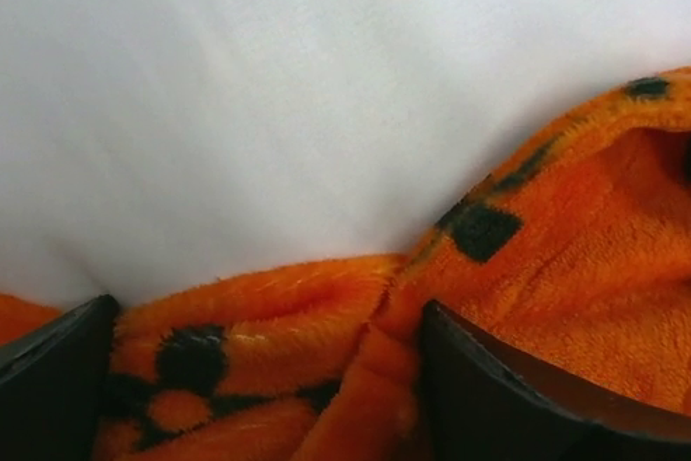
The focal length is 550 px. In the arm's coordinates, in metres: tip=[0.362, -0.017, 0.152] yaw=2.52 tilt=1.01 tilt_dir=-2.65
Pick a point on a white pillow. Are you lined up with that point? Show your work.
White pillow: at (261, 86)
Going straight down, the gripper lands at: (267, 309)
Gap right in the image ≈ -0.012 m
Gap up in the image ≈ 0.056 m
Image right, in the arm's axes = (cos(yaw), sin(yaw)) = (cos(2.52), sin(2.52)) = (-0.813, 0.582)
Image up, in the arm's axes = (-sin(yaw), cos(yaw)) = (-0.582, -0.813)
Move = gap right × image right + gap up × image up = -0.012 × (-0.813, 0.582) + 0.056 × (-0.582, -0.813) = (-0.023, -0.053) m
Target = tip + move = (0.362, -0.017) + (-0.023, -0.053) = (0.339, -0.070) m
Length of the move = √((-0.023)² + (-0.053)²) = 0.058 m
Lined up (within 0.02 m)? 0.058 ≥ 0.02, so no
